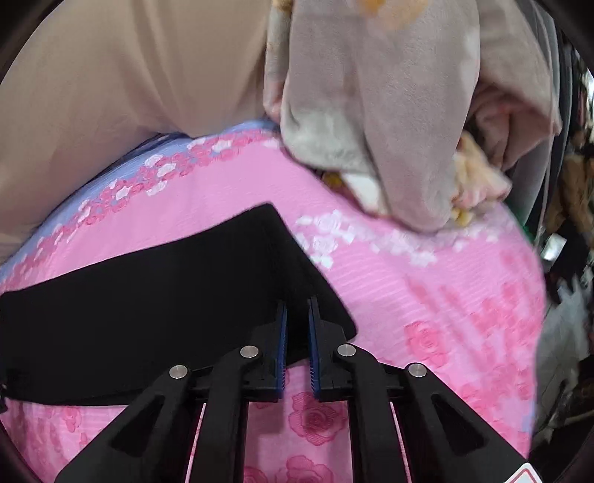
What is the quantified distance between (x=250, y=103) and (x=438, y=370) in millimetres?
445

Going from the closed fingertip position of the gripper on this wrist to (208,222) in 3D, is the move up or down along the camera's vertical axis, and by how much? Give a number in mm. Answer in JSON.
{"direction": "up", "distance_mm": 70}

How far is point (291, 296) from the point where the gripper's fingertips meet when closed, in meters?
0.019

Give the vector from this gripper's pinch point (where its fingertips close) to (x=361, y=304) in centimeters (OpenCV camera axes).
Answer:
(4.3, -0.1, 2.4)

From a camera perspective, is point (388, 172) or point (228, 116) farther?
point (228, 116)

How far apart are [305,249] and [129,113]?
37.5cm

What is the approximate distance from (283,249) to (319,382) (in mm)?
117

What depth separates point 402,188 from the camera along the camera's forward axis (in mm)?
234

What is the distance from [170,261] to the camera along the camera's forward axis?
0.173 m

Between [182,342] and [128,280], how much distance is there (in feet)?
0.289

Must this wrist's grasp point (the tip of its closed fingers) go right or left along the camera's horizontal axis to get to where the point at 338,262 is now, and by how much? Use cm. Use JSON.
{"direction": "right", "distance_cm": 3.1}

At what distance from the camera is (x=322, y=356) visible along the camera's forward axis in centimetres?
7.8

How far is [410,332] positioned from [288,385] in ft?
0.287

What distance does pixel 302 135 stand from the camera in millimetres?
287

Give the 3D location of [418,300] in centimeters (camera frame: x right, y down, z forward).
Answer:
(9.4, 3.6, 15.8)

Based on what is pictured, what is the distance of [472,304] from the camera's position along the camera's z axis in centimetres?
19.1

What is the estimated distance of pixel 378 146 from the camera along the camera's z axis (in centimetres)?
23.2

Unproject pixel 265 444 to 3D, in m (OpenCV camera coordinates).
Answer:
(-0.018, 0.107, 0.095)

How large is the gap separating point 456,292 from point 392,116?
200mm

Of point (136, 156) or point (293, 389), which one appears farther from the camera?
point (136, 156)

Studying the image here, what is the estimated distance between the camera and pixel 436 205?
22.7 centimetres

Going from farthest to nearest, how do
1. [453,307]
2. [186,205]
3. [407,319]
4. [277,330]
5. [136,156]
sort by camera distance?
[136,156] > [186,205] > [453,307] > [407,319] > [277,330]

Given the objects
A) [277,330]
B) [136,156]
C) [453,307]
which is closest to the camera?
[277,330]

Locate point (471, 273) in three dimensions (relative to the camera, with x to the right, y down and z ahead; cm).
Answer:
(21.0, 2.4, 21.7)

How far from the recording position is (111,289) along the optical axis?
0.156m

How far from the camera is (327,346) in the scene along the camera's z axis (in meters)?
0.083

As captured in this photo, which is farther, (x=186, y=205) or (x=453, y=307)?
(x=186, y=205)
